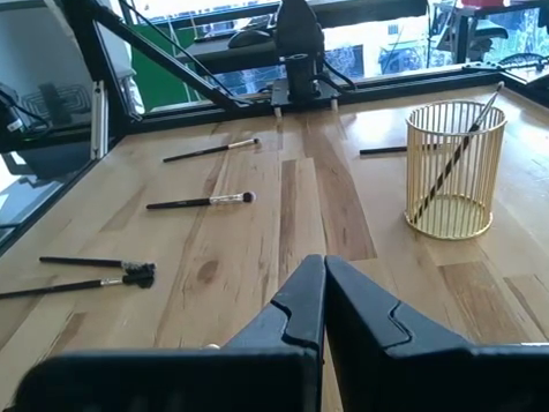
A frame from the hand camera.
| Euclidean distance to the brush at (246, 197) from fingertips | 34 cm. |
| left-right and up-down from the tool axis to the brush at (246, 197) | Left: 7 cm / down: 9 cm. |
